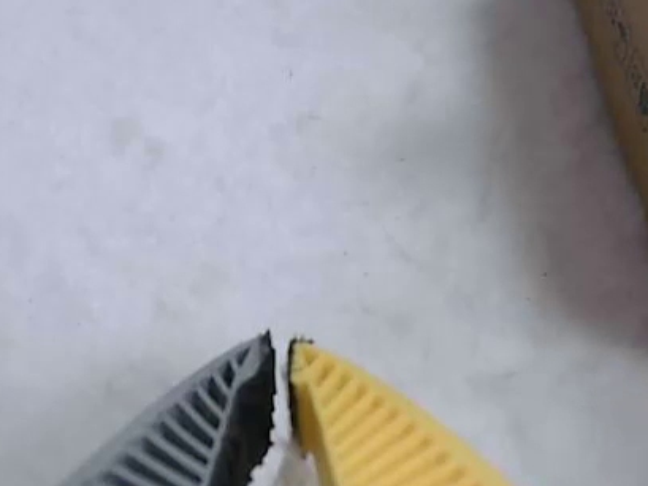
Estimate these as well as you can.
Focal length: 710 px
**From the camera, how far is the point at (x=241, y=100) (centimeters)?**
21.8

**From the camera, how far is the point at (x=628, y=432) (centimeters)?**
16.5

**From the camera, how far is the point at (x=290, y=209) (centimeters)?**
19.9

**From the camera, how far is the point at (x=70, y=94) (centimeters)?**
22.5

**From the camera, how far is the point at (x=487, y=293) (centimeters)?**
18.3

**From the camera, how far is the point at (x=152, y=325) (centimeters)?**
18.7

